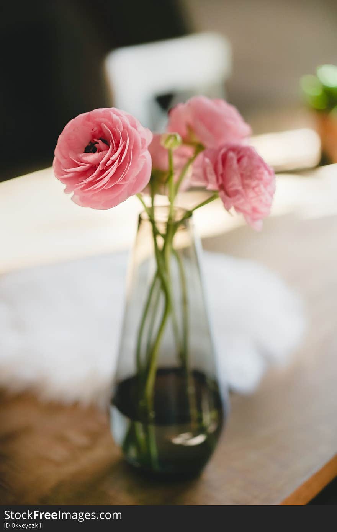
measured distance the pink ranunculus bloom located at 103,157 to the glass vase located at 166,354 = 18.2 cm
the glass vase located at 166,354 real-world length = 21.5 cm
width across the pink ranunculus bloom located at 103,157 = 6.9 cm
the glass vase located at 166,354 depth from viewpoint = 60.9 cm
